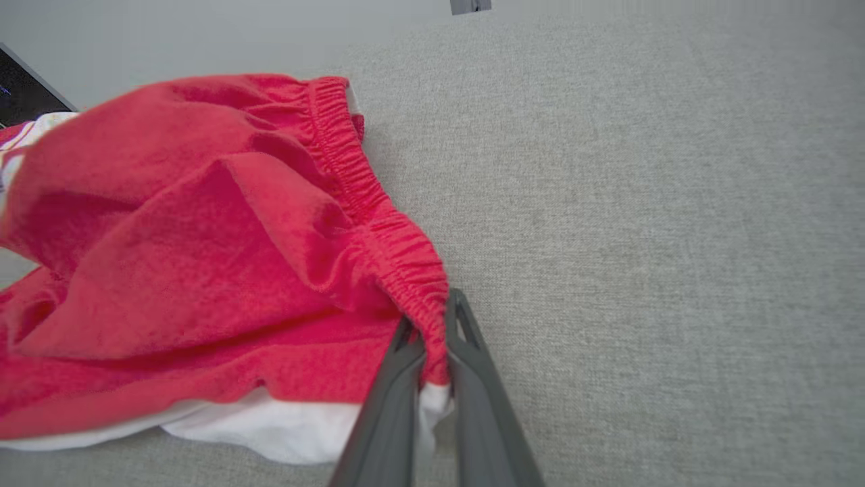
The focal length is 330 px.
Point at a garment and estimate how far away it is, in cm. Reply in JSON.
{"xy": [230, 279], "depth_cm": 11.5}
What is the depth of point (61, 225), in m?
0.121
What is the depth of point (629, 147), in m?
0.152
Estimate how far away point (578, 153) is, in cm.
15.8
